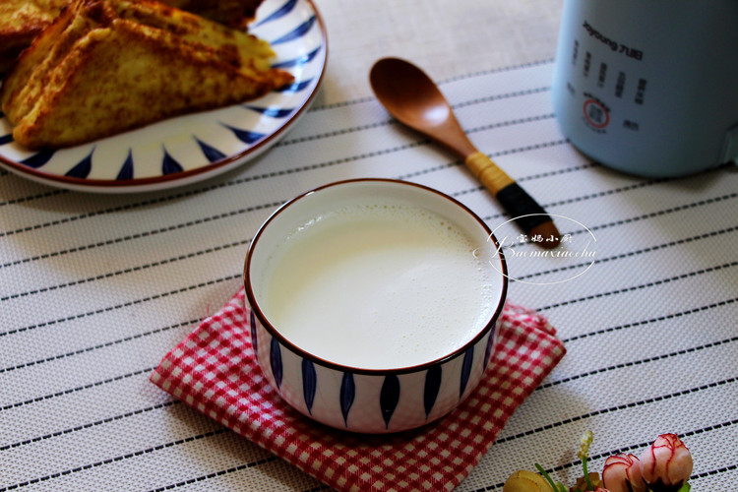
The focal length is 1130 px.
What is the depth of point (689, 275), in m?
0.587
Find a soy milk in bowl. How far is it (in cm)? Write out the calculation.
Pixel: (374, 303)
Edges: (252, 305), (502, 301)
Apparent span = √((502 − 252)² + (305 − 301)²) = 250 px
Actual span ≈ 11.1 cm
Distance from the camera = focal length × actual span ÷ apparent span = 1130 × 11.1 ÷ 250 = 50.2 cm
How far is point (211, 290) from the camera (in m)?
0.583
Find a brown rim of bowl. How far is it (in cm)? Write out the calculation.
Pixel: (359, 369)
Edges: (243, 282), (507, 292)
Apparent span = √((507 − 243)² + (292 − 282)²) = 264 px
Actual span ≈ 11.1 cm
Distance from the camera = focal length × actual span ÷ apparent span = 1130 × 11.1 ÷ 264 = 47.5 cm
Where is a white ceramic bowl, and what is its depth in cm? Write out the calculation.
Pixel: (364, 384)
Edges: (346, 181), (388, 431)
Apparent span = √((388 − 346)² + (431 − 181)²) = 254 px
Actual span ≈ 10.7 cm
Distance from the camera = focal length × actual span ÷ apparent span = 1130 × 10.7 ÷ 254 = 47.6 cm
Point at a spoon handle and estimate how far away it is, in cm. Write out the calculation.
Pixel: (514, 199)
Edges: (469, 154), (558, 243)
Apparent span = √((558 − 469)² + (243 − 154)²) = 126 px
Actual span ≈ 6.9 cm
Distance from the camera = focal length × actual span ÷ apparent span = 1130 × 6.9 ÷ 126 = 61.9 cm
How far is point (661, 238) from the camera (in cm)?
60.8
